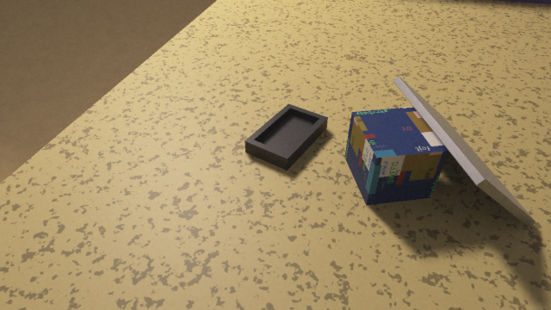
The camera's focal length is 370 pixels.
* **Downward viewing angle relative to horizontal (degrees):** 40 degrees
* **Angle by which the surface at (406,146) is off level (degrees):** 0 degrees
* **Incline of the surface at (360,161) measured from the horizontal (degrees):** 90 degrees
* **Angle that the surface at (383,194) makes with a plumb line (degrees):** 0 degrees
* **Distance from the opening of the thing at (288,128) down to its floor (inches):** 0.3 inches
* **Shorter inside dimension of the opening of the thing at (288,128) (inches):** 1.4 inches
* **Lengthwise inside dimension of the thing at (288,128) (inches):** 2.6 inches
